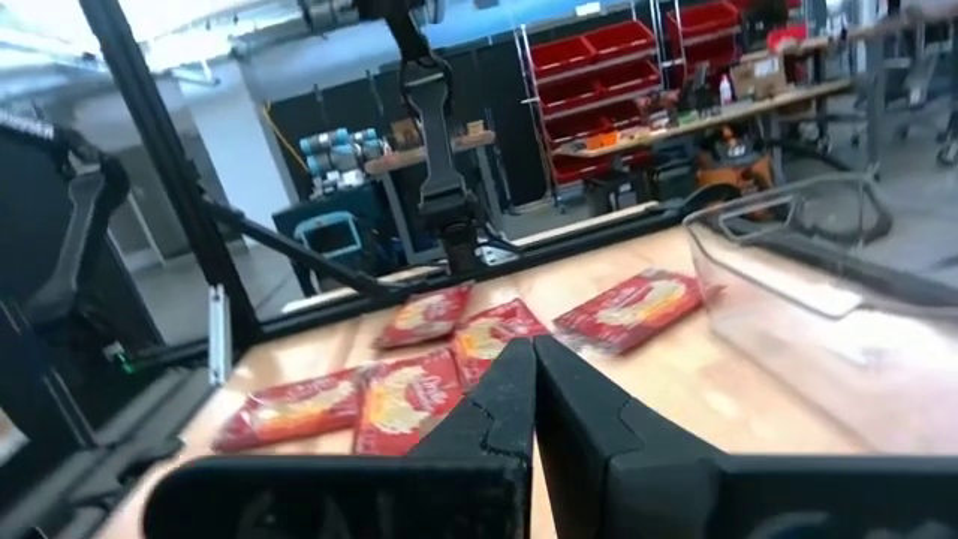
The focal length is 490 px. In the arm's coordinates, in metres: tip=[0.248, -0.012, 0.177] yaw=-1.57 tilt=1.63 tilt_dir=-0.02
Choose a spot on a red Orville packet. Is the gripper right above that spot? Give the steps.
Red Orville packet: pixel (413, 391)
Spot straight below the gripper: below the image
Error right in the image ≈ -0.126 m
Error up in the image ≈ 0.311 m
Image right, in the arm's axes = (cos(yaw), sin(yaw)) = (cos(-1.57), sin(-1.57)) = (0.001, -1.000)
Image up, in the arm's axes = (-sin(yaw), cos(yaw)) = (1.000, 0.001)
Move = error right × image right + error up × image up = -0.126 × (0.001, -1.000) + 0.311 × (1.000, 0.001) = (0.311, 0.126) m
New position = tip + move = (0.248, -0.012) + (0.311, 0.126) = (0.559, 0.114) m
Length of the move = √(0.311² + 0.126²) = 0.336 m
Lined up (within 0.02 m)? 0.336 ≥ 0.02, so no
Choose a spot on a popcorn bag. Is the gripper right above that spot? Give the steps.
Popcorn bag: pixel (304, 409)
Spot straight below the gripper: below the image
Error right in the image ≈ -0.245 m
Error up in the image ≈ 0.328 m
Image right, in the arm's axes = (cos(yaw), sin(yaw)) = (cos(-1.57), sin(-1.57)) = (0.001, -1.000)
Image up, in the arm's axes = (-sin(yaw), cos(yaw)) = (1.000, 0.001)
Move = error right × image right + error up × image up = -0.245 × (0.001, -1.000) + 0.328 × (1.000, 0.001) = (0.328, 0.245) m
New position = tip + move = (0.248, -0.012) + (0.328, 0.245) = (0.576, 0.233) m
Length of the move = √(0.328² + 0.245²) = 0.409 m
Lined up (within 0.02 m)? 0.409 ≥ 0.02, so no
